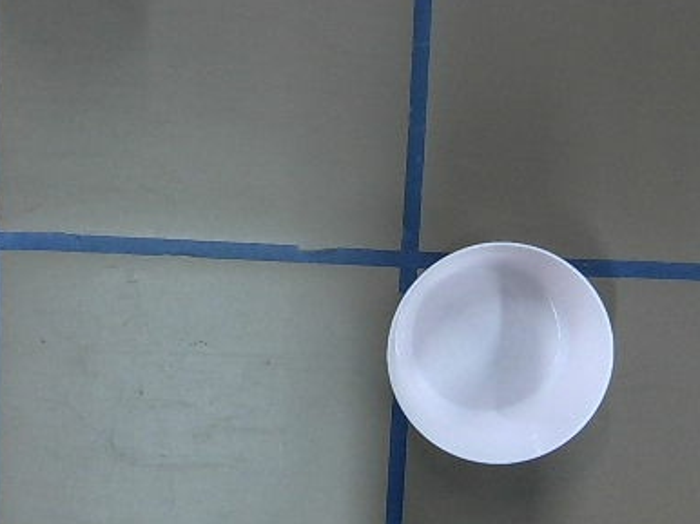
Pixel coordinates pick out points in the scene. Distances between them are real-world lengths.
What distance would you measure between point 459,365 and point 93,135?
0.804 feet

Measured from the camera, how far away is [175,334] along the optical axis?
48.4cm

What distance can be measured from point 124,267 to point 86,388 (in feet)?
0.247

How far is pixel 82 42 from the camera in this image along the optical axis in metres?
0.467

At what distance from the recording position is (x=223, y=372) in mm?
487

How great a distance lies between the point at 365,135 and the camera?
0.472 m

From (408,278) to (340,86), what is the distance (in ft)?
0.377

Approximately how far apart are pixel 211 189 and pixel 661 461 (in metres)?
0.304

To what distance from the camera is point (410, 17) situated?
1.524ft

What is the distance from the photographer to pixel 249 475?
0.493m

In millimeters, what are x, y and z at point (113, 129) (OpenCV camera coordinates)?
(-133, -74, 472)

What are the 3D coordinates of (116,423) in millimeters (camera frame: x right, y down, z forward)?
(-136, 95, 490)

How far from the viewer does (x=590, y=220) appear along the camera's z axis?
476 millimetres

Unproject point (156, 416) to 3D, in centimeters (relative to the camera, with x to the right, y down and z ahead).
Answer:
(-11.3, 9.0, 49.0)

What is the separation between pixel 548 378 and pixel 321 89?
207 mm

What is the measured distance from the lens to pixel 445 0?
464 mm

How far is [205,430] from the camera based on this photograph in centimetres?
49.0

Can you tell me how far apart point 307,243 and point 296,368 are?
73 millimetres

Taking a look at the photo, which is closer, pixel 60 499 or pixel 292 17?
pixel 292 17
